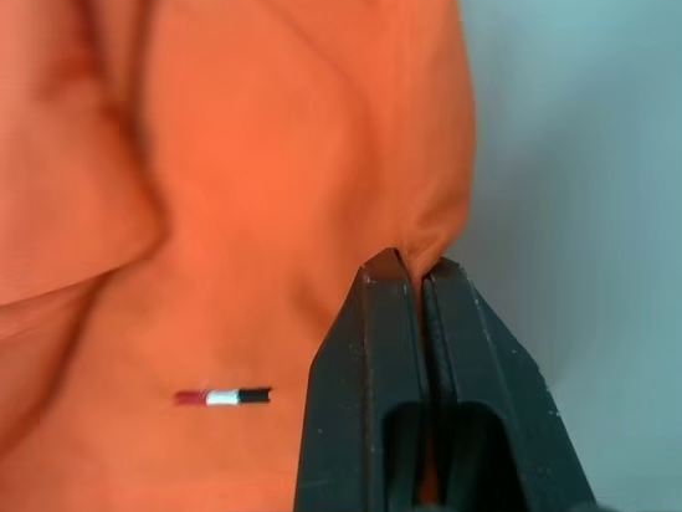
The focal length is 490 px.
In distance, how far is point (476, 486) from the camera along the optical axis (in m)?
0.065

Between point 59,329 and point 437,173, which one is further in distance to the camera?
point 59,329

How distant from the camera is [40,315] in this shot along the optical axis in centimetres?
15.2

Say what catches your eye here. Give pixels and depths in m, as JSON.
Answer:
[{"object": "small striped tag", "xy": [220, 395], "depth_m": 0.134}]

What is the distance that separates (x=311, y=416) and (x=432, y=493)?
22 mm

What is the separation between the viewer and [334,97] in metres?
0.104

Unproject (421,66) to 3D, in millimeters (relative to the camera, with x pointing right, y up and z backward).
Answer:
(13, 31, -80)

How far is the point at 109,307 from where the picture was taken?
15.4cm

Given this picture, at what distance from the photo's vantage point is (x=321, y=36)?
0.105 metres

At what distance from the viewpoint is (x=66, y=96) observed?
129 mm

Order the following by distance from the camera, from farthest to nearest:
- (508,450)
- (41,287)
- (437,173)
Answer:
(41,287) → (437,173) → (508,450)

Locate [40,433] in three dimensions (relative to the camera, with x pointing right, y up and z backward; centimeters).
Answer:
(-10.5, -6.2, -17.4)

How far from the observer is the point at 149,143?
13.7 cm

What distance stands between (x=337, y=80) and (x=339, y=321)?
0.184 feet

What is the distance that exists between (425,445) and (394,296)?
0.021 metres

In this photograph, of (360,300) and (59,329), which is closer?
(360,300)

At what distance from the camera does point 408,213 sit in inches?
3.27
